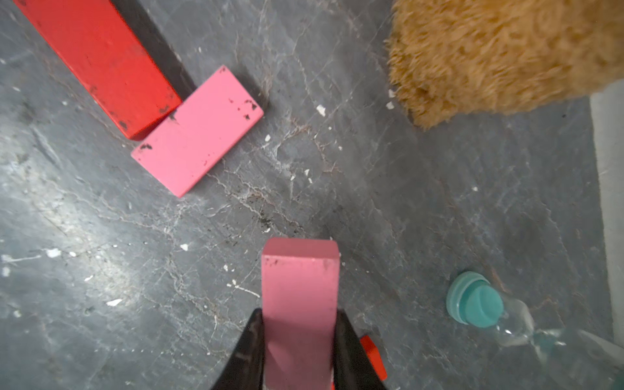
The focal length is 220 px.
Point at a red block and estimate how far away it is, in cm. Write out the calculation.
Position in the image: (83, 27)
Endpoints: (73, 73), (128, 27)
Span in pixels = √((128 - 73)² + (73 - 27)²) = 72 px
Physical span ≈ 3.0 cm
Depth = focal length × physical span / span in pixels = 220 × 3.0 / 72 = 9.2 cm
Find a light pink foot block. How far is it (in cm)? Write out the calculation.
Position in the image: (211, 121)
Endpoints: (154, 176), (244, 89)
Span in pixels = √((244 - 154)² + (176 - 89)²) = 125 px
Physical span ≈ 6.0 cm
Depth = focal length × physical span / span in pixels = 220 × 6.0 / 125 = 10.6 cm
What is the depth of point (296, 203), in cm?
14.3
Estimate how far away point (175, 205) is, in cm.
12.3
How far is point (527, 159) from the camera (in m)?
0.198
